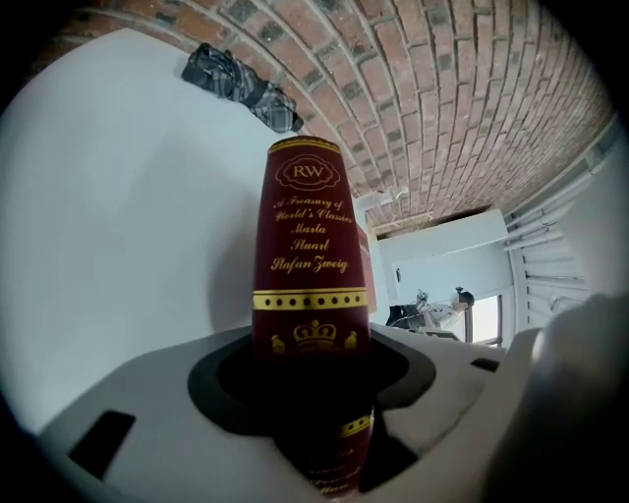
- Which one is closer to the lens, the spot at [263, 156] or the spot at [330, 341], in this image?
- The spot at [330, 341], by the look of it.
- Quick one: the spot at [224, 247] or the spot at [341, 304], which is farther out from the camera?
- It's the spot at [224, 247].
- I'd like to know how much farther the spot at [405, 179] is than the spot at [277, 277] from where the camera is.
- Approximately 493 mm.
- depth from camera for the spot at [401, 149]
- Its depth is about 399 mm.
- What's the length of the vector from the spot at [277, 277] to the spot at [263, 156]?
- About 217 mm apart.
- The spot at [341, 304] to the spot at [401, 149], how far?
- Estimated: 572 mm.
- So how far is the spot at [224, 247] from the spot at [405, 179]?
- 737 mm
